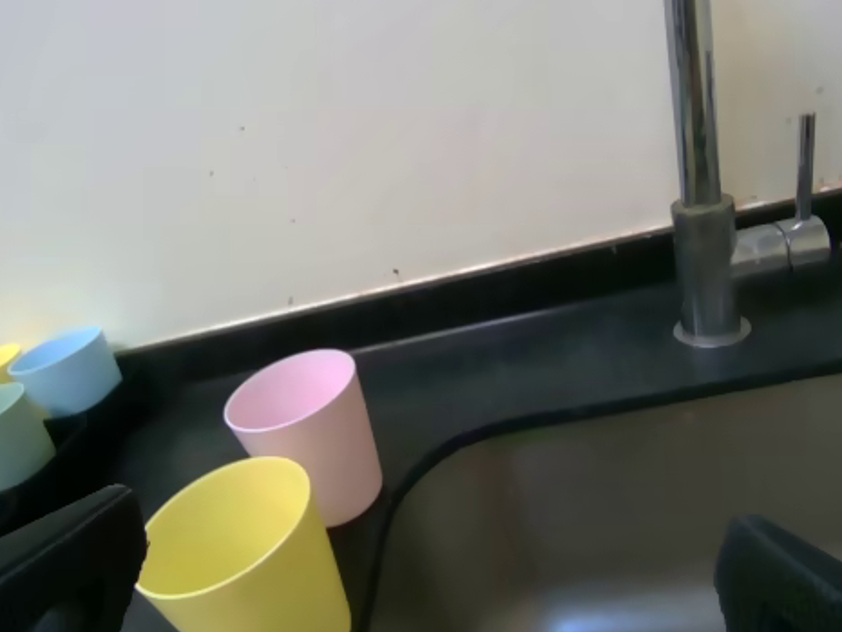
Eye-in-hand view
In a horizontally flipped copy of this photo, is the faucet to the left or right of the pink cup?
=> Left.
When handing tools across in bottom-to-top image order, which of the faucet or the pink cup passes over first?
=> The pink cup.
Packing a shelf left to right in the order shown in the photo, does the pink cup go in before or after the faucet?
=> Before.
